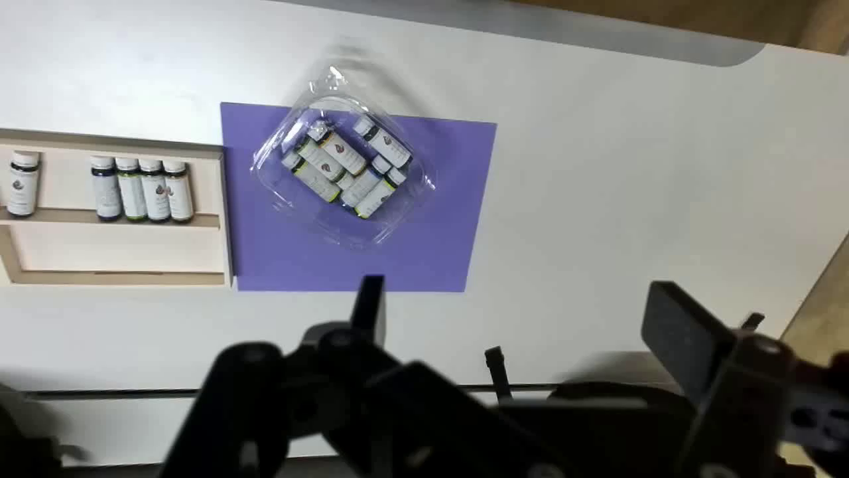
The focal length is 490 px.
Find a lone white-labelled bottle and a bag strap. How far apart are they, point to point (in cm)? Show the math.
Lone white-labelled bottle: pixel (24, 184), depth: about 54.3 cm
Bag strap: pixel (499, 376), depth: about 84.1 cm
Offset across the image: about 64.5 cm
Depth offset = 84.1 - 54.3 = 29.8 cm
Total distance = sqrt(offset across the image^2 + depth offset^2) = sqrt(64.5^2 + 29.8^2) = 71.1 cm
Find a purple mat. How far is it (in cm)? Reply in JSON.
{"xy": [432, 252], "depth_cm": 70.2}
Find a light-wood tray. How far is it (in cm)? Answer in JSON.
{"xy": [119, 246], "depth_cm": 61.4}
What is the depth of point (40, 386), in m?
0.702
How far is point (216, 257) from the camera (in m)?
0.647
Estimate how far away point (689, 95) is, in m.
0.646
